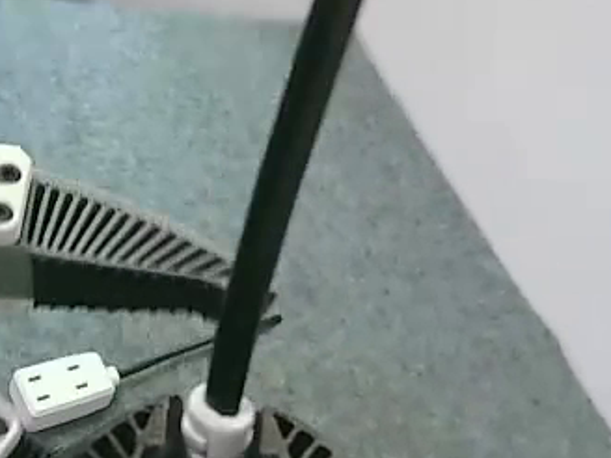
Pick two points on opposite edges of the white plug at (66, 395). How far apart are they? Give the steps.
True span ≈ 3.3 cm
Edge pixels: (57, 360), (73, 419)
Span in pixels = √((73 - 57)² + (419 - 360)²) = 61 px
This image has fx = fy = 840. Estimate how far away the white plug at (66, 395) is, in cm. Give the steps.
Depth = focal length · true span / span in pixels = 840 · 3.3 / 61 = 45.4 cm
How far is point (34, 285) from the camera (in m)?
0.19
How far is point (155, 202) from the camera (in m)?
0.58
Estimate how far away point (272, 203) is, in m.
0.11
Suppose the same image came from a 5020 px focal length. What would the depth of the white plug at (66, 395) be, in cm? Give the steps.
Depth = focal length · true span / span in pixels = 5020 · 3.3 / 61 = 271.6 cm
